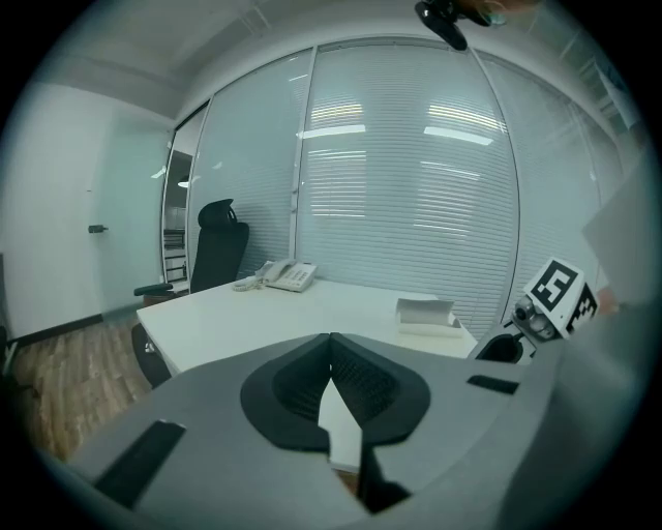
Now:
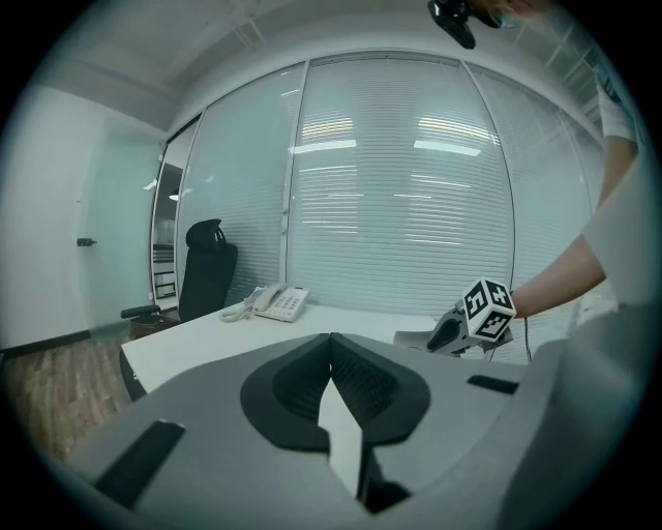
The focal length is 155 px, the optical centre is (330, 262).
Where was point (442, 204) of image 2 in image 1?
[449, 190]
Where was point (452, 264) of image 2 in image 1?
[457, 249]
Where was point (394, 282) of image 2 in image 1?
[399, 263]
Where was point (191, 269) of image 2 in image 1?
[203, 248]
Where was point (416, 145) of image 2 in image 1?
[425, 131]
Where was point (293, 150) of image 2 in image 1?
[302, 135]
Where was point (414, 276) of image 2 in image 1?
[418, 259]
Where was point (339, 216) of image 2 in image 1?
[348, 199]
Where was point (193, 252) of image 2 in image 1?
[205, 231]
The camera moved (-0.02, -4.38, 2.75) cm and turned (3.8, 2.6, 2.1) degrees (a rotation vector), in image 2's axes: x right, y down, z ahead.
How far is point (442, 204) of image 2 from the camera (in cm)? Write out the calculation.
In image 1: (449, 190)
Lens distortion: too large to triangulate
Depth ≈ 56.1 cm
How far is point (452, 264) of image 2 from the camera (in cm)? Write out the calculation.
In image 1: (457, 249)
Lens distortion: too large to triangulate
Depth ≈ 56.6 cm
